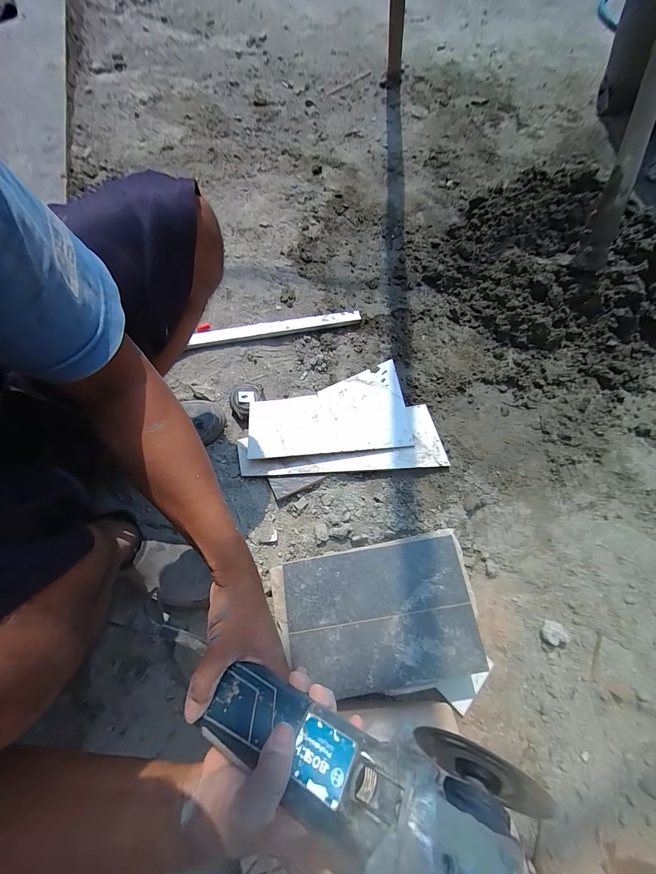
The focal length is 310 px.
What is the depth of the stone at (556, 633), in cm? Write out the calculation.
Edge pixels: (540, 634), (568, 634)
Real size ~ 4.8 cm
Size in the image = 568 - 540 = 28 px
Distance from the camera = focal length * real size / size in the image = 310 * 4.8 / 28 = 53.1 cm
